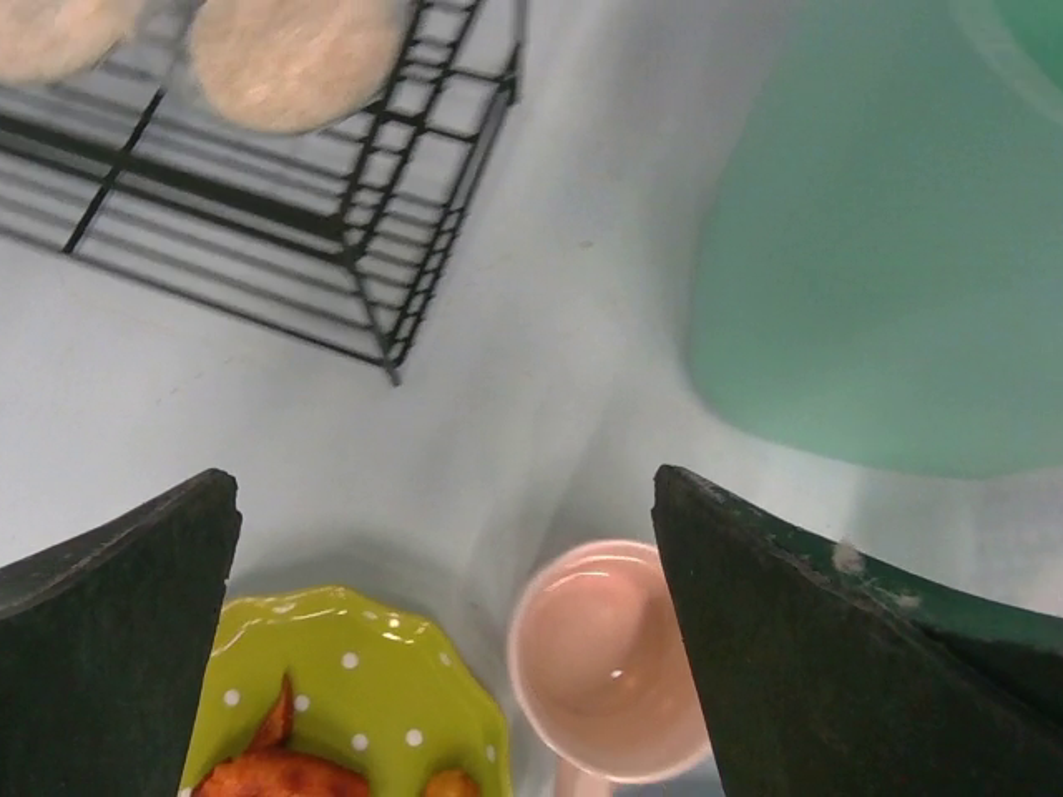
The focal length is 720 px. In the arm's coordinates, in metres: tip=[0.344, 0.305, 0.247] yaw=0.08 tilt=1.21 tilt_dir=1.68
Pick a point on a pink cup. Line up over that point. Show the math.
Pink cup: pixel (598, 664)
Going straight down, the gripper lands at: (482, 578)
Offset right in the picture ≈ 0.056 m
Offset up in the picture ≈ -0.042 m
Picture right, in the arm's axes = (cos(yaw), sin(yaw)) = (cos(0.08), sin(0.08)) = (0.997, 0.080)
Picture up, in the arm's axes = (-sin(yaw), cos(yaw)) = (-0.080, 0.997)
Move = offset right · picture right + offset up · picture up = 0.056 · (0.997, 0.080) + (-0.042) · (-0.080, 0.997) = (0.059, -0.037) m
Goal = tip + move = (0.344, 0.305) + (0.059, -0.037) = (0.403, 0.268) m
Distance to move = √(0.059² + (-0.037)²) = 0.070 m
Lined up before moving (within 0.02 m)? 0.070 ≥ 0.02, so no
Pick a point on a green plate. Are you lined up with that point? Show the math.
Green plate: pixel (397, 714)
Going straight down, the gripper lands at: (482, 578)
Offset right in the picture ≈ -0.042 m
Offset up in the picture ≈ -0.065 m
Picture right, in the arm's axes = (cos(yaw), sin(yaw)) = (cos(0.08), sin(0.08)) = (0.997, 0.080)
Picture up, in the arm's axes = (-sin(yaw), cos(yaw)) = (-0.080, 0.997)
Move = offset right · picture right + offset up · picture up = -0.042 · (0.997, 0.080) + (-0.065) · (-0.080, 0.997) = (-0.037, -0.068) m
Goal = tip + move = (0.344, 0.305) + (-0.037, -0.068) = (0.307, 0.237) m
Distance to move = √((-0.037)² + (-0.068)²) = 0.077 m
Lined up (within 0.02 m)? 0.077 ≥ 0.02, so no
